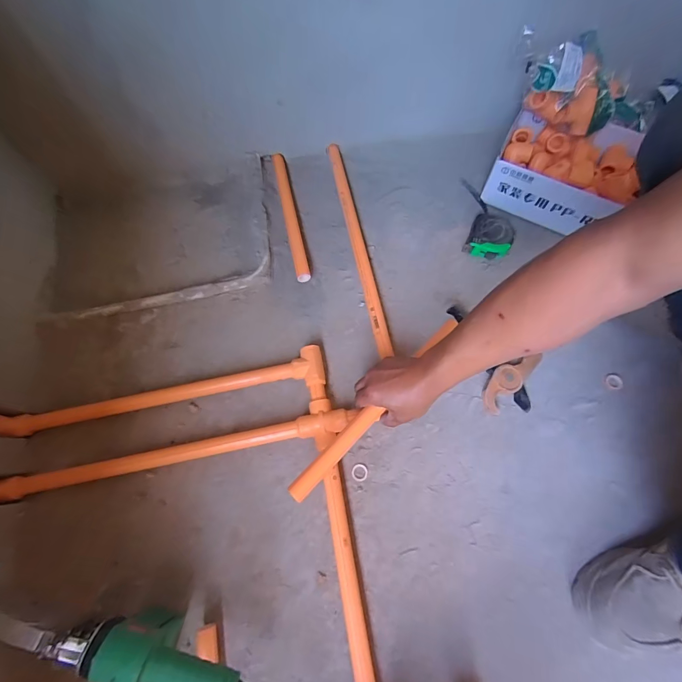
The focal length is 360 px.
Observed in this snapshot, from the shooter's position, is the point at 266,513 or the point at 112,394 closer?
the point at 266,513

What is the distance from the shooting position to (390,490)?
55.6 centimetres

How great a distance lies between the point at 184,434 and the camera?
1.967 ft

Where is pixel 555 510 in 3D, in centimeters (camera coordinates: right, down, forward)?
(32.1, 25.3, 54.3)

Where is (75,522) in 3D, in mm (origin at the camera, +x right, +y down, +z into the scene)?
(-405, 276, 551)

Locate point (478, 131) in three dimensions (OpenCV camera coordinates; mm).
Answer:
(318, -485, 833)

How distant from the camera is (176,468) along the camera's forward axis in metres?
0.567

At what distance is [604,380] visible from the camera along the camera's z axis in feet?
1.976

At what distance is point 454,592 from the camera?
50.5cm

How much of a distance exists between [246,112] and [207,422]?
0.592 metres

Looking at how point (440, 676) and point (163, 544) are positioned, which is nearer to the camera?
point (440, 676)

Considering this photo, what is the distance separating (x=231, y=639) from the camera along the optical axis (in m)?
0.495

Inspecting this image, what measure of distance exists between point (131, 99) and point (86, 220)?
0.267m

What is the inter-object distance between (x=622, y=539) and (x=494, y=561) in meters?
0.186

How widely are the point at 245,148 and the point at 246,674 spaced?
895 millimetres

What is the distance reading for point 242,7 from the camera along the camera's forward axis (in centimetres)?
56.0

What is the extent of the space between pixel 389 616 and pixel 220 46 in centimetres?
91.8

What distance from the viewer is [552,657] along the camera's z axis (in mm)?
476

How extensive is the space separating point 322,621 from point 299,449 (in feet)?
0.757

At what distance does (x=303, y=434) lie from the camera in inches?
22.02

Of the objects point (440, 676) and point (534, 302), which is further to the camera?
point (440, 676)

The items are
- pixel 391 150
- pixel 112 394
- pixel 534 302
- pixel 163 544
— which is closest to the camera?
pixel 534 302

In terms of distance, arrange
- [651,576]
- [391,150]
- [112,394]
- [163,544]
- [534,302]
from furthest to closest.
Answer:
[391,150]
[112,394]
[163,544]
[651,576]
[534,302]
